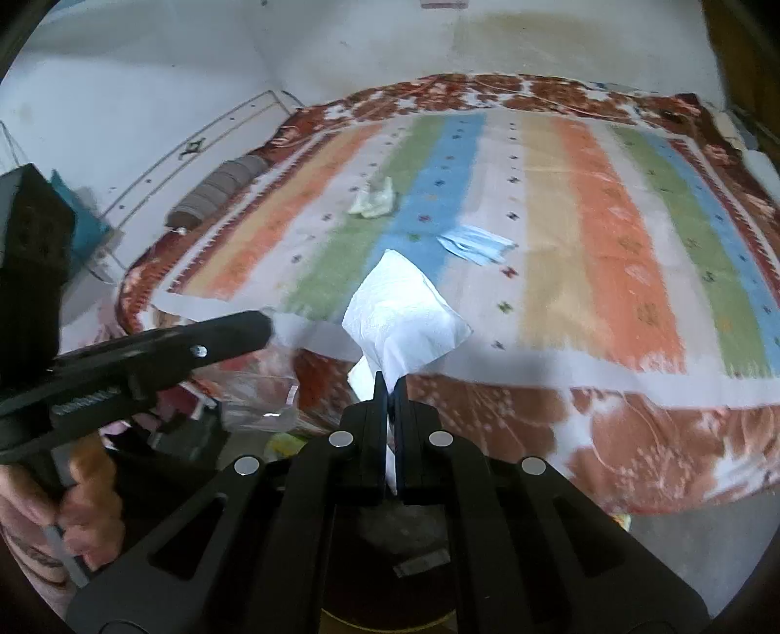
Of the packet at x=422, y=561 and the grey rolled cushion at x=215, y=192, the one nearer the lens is the packet.
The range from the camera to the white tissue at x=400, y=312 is 11.8cm.
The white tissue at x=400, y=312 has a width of 4.1cm.
